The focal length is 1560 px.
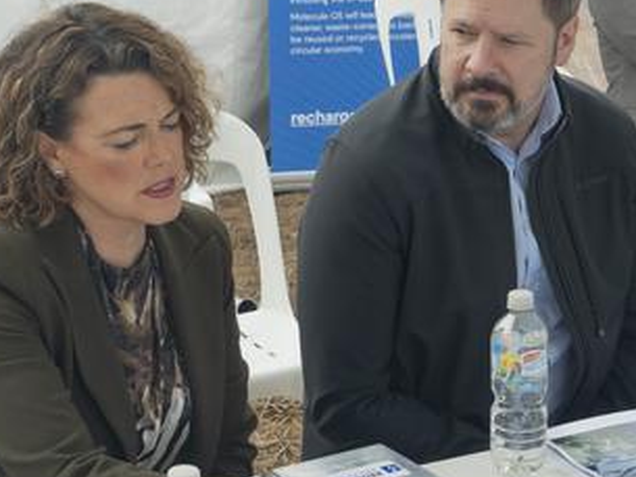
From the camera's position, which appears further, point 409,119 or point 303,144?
point 303,144

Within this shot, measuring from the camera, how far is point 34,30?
7.62ft

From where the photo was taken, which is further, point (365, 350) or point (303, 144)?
point (303, 144)

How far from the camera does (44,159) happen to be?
7.37ft

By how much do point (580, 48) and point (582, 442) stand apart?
5.05 meters

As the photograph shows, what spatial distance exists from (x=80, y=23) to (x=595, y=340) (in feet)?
3.33

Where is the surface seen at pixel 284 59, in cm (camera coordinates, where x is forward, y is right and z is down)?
(622, -13, -71)

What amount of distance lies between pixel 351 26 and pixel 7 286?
427 cm

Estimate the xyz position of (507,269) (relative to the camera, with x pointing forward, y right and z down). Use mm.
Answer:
(2568, 313, 52)

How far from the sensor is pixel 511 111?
8.25ft

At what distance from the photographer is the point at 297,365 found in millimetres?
3447

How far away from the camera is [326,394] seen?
2.53 m

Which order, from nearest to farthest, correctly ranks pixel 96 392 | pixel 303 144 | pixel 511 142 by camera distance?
pixel 96 392 < pixel 511 142 < pixel 303 144

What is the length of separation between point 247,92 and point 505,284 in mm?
3931

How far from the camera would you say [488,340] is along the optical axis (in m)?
2.60

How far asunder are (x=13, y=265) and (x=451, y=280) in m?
0.73

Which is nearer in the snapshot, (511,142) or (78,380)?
(78,380)

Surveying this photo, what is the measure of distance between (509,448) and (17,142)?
0.82 metres

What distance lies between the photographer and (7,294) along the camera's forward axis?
2.15 meters

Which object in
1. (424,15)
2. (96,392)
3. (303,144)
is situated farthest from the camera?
(303,144)

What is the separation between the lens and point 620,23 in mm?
4503

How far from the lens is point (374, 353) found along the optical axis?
99.3 inches

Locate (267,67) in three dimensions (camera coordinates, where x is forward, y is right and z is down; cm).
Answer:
(638, -20, -69)
